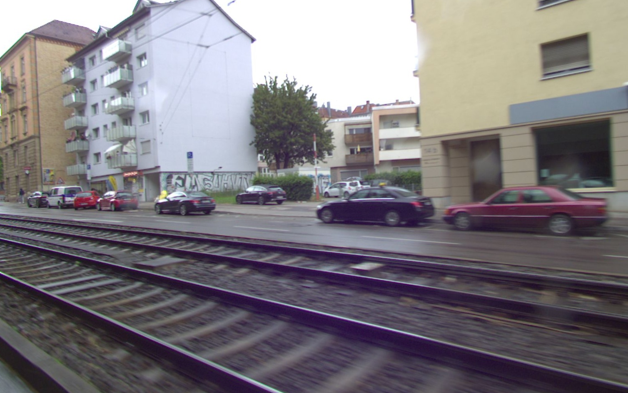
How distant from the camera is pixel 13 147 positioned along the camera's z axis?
54822mm

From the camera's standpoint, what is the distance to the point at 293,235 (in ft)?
37.7

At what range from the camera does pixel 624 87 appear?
1477 cm

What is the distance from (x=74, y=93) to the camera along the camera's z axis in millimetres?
46573

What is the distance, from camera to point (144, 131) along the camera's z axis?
3889 centimetres

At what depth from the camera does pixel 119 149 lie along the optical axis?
4244 cm

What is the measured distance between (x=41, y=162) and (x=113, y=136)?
16572 mm

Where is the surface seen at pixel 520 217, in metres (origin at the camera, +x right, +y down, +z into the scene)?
(6.21, 0.60, 12.59)

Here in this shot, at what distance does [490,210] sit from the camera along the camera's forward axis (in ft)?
43.1

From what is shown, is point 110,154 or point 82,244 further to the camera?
point 110,154

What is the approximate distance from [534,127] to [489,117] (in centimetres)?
176

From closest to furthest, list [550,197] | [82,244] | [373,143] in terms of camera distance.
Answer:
[82,244] < [550,197] < [373,143]

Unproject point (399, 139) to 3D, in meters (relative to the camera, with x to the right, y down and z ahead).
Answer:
(11.02, -7.15, 53.37)

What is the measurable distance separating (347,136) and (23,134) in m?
41.5

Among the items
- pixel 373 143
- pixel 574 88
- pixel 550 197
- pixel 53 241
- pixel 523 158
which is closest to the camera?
pixel 53 241

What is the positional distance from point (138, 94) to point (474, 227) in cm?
3591

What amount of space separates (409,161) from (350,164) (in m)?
8.33

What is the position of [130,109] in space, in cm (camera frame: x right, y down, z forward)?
(-1804, -829, 4045)

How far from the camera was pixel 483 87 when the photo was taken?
17920mm

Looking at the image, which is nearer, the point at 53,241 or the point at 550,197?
the point at 53,241

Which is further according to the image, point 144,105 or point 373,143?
point 373,143

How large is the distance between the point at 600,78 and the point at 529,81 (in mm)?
2357

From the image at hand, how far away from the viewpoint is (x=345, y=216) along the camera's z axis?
16696mm
